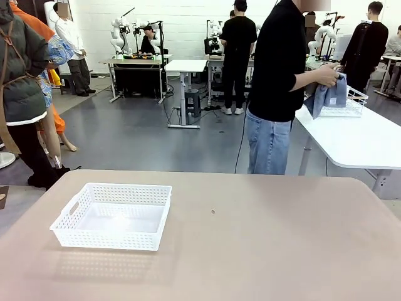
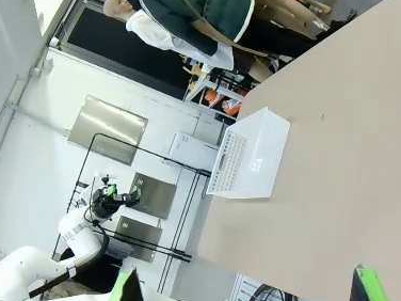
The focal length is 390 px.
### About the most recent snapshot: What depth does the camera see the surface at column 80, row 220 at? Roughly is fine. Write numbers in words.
One hundred twenty-four centimetres

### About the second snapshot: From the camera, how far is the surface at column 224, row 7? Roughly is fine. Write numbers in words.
Two hundred twelve centimetres

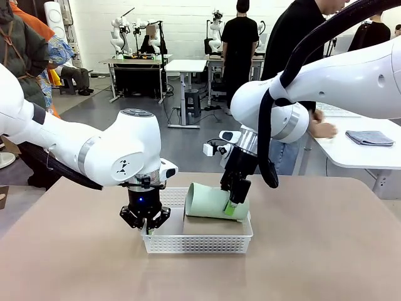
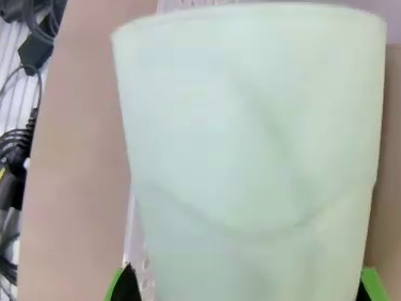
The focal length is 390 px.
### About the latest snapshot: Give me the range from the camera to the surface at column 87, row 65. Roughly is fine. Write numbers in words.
Thirty-two centimetres

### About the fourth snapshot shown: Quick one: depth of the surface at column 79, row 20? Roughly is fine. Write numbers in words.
Thirty-four centimetres

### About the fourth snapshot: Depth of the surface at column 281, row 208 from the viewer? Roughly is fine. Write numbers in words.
Eight centimetres

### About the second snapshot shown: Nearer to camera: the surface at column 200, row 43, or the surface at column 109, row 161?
The surface at column 200, row 43

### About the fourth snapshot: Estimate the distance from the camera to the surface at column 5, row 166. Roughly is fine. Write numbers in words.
Fifty-one centimetres

